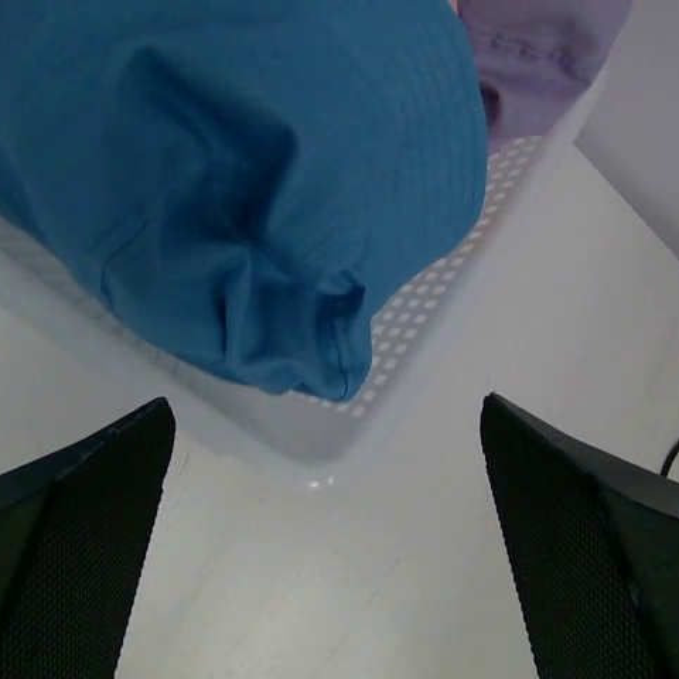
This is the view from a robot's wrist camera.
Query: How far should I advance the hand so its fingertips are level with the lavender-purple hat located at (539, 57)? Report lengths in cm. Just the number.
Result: 19.1
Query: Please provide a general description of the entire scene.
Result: A white container holding blue and purple fabric items rests on a pale surface. Two dark, textured gripper fingers extend into view from the lower left and lower right.
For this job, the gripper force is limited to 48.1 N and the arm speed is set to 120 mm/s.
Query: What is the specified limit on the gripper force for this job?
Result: 48.1 N
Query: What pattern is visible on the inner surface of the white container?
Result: The inner surface of the white container displays a regular grid of small, roughly rectangular shapes.
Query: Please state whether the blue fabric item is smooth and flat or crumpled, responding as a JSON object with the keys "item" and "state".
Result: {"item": "blue fabric item", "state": "crumpled"}
